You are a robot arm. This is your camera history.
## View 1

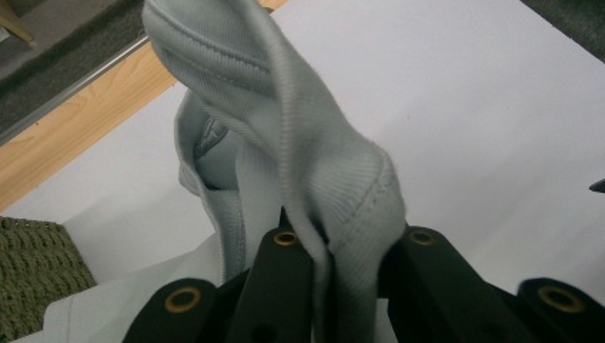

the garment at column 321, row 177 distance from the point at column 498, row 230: 31.1 cm.
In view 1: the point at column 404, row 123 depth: 35.0 cm.
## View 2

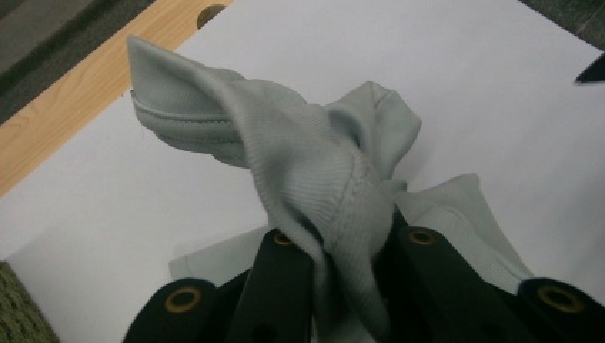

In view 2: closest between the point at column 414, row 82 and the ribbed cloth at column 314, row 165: The ribbed cloth at column 314, row 165.
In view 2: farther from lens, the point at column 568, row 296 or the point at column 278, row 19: The point at column 278, row 19.
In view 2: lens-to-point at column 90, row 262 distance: 30.5 cm.
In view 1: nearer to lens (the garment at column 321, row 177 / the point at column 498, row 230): The garment at column 321, row 177.
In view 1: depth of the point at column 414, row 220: 32.2 cm.
